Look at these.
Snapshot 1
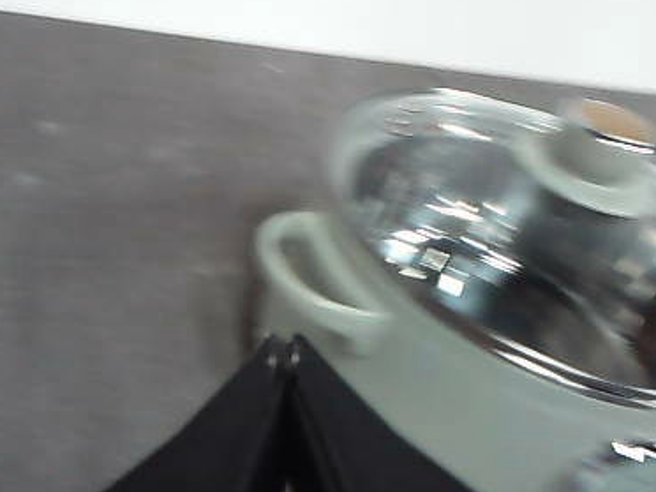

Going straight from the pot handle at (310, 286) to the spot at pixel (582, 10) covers 68.0 centimetres.
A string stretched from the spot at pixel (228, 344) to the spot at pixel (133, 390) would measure 6.4 centimetres.
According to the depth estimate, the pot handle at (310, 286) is 34.2 centimetres from the camera.
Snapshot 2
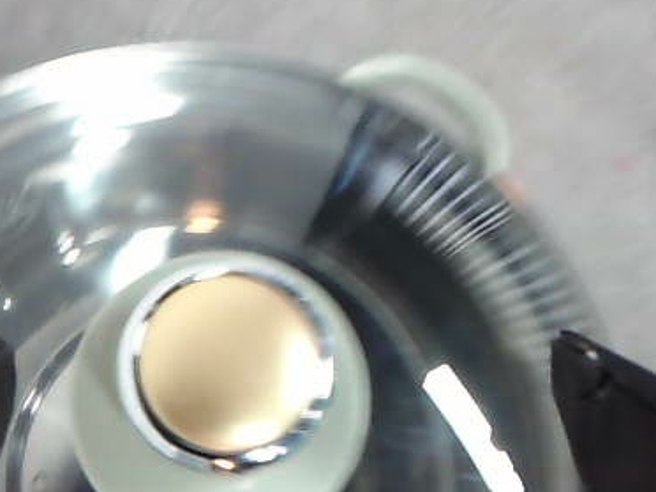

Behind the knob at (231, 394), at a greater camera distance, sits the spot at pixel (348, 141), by 11.3 centimetres.
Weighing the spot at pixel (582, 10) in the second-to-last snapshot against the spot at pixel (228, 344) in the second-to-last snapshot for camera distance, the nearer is the spot at pixel (228, 344) in the second-to-last snapshot.
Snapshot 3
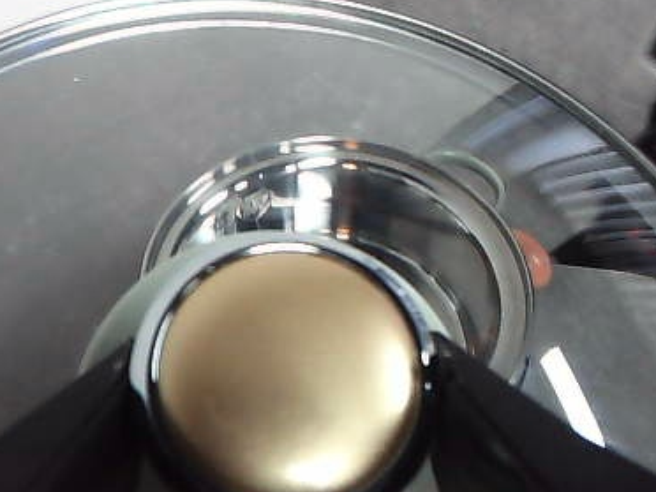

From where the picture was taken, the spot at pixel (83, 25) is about 24.8 centimetres away.
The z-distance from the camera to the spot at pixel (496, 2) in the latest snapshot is 88.6 centimetres.
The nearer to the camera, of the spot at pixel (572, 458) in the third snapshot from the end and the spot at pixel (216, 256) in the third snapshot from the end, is the spot at pixel (572, 458) in the third snapshot from the end.
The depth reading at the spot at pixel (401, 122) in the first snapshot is 42.2 centimetres.
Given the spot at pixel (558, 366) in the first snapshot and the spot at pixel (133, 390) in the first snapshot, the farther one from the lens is the spot at pixel (133, 390) in the first snapshot.
